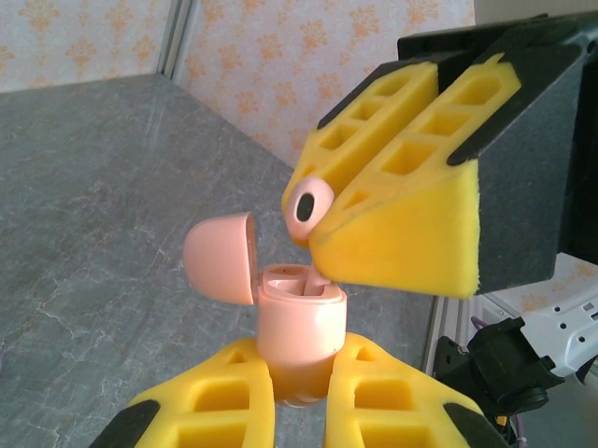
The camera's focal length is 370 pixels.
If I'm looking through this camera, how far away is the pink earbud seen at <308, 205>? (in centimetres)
8.9 centimetres
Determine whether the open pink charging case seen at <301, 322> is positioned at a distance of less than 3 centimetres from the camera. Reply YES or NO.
NO
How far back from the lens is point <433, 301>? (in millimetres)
633 millimetres
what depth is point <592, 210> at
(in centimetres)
9.8 centimetres
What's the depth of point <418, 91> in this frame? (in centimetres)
10.4 centimetres
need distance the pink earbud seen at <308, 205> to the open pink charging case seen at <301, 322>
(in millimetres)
28 millimetres
